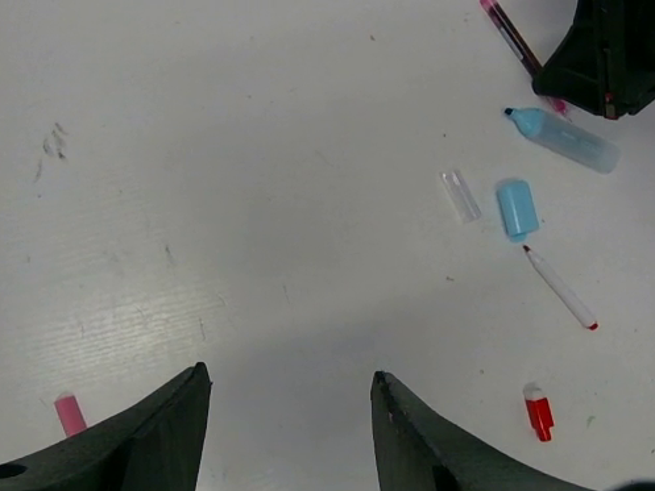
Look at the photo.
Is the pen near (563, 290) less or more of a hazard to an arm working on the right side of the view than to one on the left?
more

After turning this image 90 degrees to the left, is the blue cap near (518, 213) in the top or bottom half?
top

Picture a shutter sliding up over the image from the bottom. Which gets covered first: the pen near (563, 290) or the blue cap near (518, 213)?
the pen

